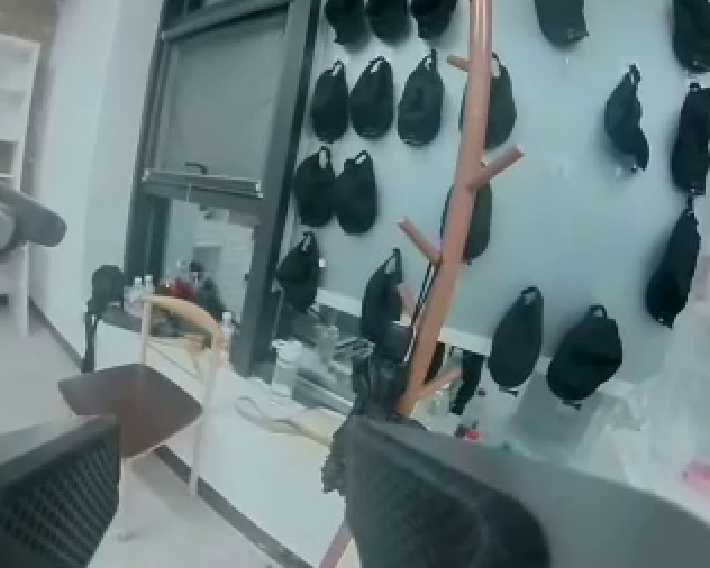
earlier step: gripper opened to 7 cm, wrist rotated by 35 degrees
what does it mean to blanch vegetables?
boil them briefly, then cool them in ice water

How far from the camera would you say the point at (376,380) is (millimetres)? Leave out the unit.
504

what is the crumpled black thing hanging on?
it's hanging on the brown wooden coat stand.

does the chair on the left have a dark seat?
yes, it's dark brown

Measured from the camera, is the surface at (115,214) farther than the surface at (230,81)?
Yep

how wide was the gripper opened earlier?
the gripper was opened to 7 cm.

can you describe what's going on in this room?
it's a tilted view of an indoor room where lots of black caps hang in rows on a pale wall or glass panel. a brown wooden coat stand is in front of them, and there's a chair with a light frame and dark seat by a dark-framed window. bottles and other clutter sit along a low ledge, and dark gripper parts show at the bottom.

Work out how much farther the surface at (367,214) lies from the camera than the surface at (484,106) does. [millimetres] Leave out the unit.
640

